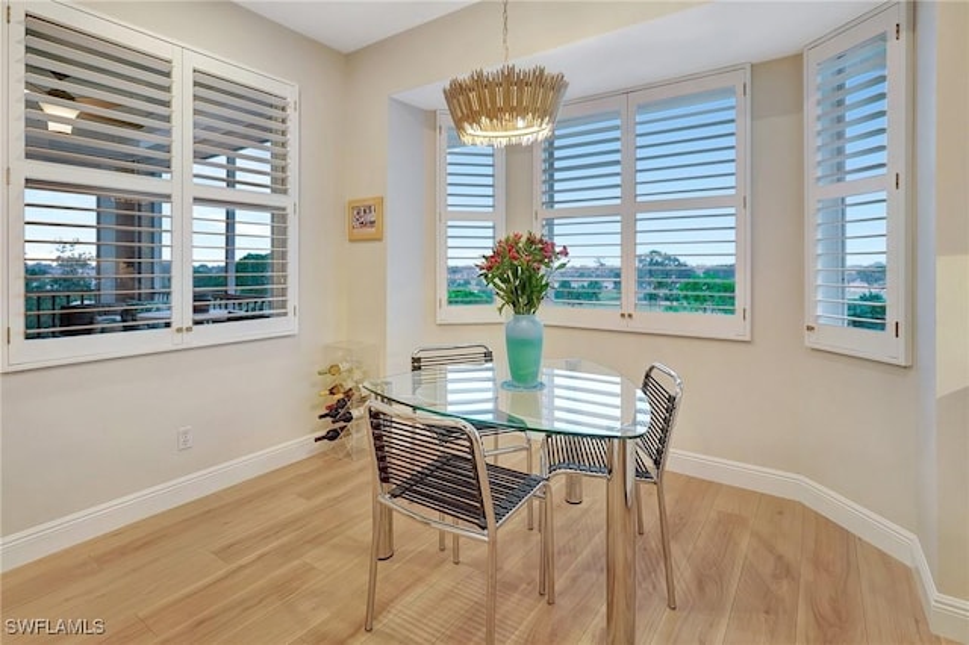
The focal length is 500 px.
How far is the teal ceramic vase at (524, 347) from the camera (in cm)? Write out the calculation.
Endpoints: (525, 314), (525, 389)
True size ≈ 32.8 cm
Size in the image = 389 - 314 = 75 px
Distance = focal length * true size / size in the image = 500 * 32.8 / 75 = 218.7 cm
